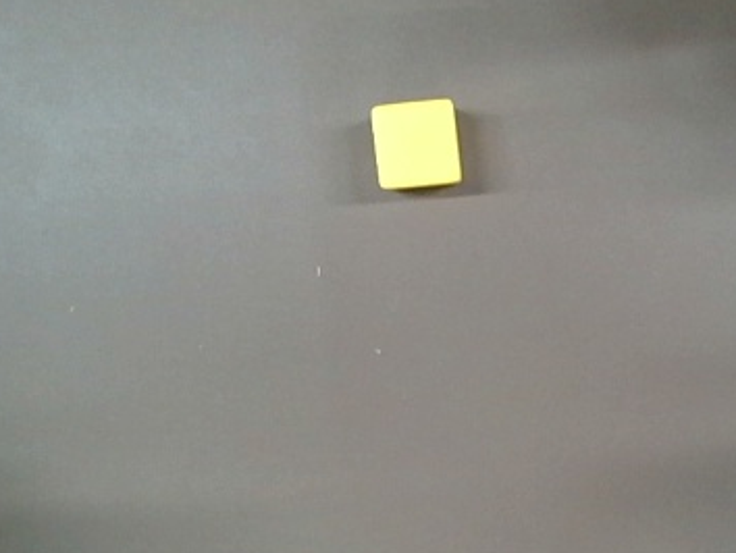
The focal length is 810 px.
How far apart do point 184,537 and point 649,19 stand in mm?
481

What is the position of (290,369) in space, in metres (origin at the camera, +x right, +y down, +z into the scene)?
(-0.053, 0.065, 0.569)

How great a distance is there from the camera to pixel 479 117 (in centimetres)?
53.6

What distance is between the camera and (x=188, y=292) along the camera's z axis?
1.884 ft

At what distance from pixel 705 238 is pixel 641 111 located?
95 mm

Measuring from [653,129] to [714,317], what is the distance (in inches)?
5.24

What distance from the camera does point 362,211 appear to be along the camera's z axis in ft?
1.813

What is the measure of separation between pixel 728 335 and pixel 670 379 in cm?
5.0

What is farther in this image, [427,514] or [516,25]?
[427,514]

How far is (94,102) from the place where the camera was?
57.1cm

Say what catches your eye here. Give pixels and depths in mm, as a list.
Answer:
- block [416, 146]: 497 mm

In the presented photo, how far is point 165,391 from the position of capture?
58.3cm

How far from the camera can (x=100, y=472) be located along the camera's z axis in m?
0.596

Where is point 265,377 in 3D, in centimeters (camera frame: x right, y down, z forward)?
(-7.0, 7.1, 57.2)

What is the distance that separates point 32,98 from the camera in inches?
22.69

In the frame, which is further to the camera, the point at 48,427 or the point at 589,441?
the point at 48,427

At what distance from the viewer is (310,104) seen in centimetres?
55.1

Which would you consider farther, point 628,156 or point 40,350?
point 40,350
